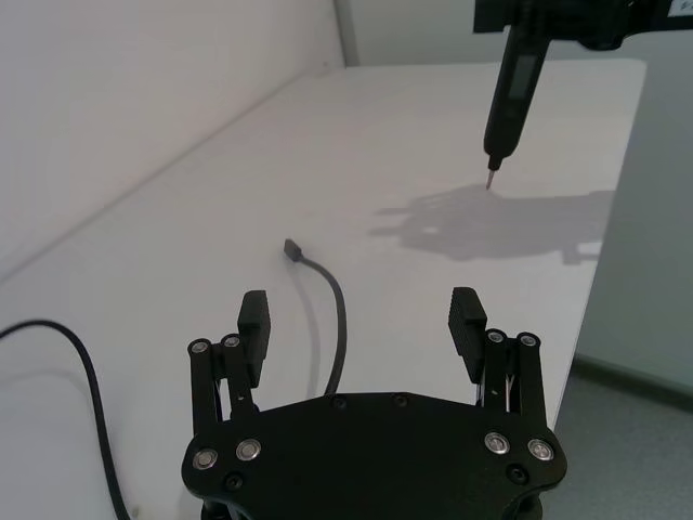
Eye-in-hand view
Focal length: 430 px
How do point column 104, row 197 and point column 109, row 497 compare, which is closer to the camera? Should be point column 109, row 497.
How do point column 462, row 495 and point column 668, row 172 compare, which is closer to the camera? Should be point column 462, row 495.
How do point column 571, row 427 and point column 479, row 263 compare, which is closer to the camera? Should be point column 479, row 263.
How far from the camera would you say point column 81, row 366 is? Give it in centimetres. Estimated at 30.8 cm.
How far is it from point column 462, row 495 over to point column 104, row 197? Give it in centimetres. Just about 54.9 cm.
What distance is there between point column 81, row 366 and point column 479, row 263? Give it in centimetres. Around 29.7 cm.
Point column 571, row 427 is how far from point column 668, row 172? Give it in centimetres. I'd say 51.2 cm.
